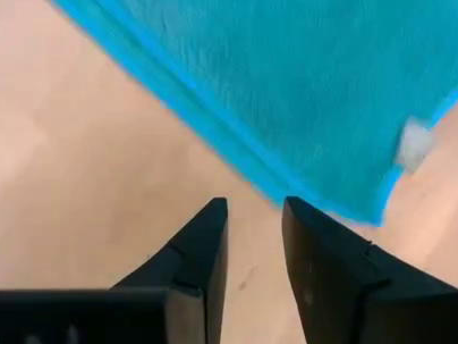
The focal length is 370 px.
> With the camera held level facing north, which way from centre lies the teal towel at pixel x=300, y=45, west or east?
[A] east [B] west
A
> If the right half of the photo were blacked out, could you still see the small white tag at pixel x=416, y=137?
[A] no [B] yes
A
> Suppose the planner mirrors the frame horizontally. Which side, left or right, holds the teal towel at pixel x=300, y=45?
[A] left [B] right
A
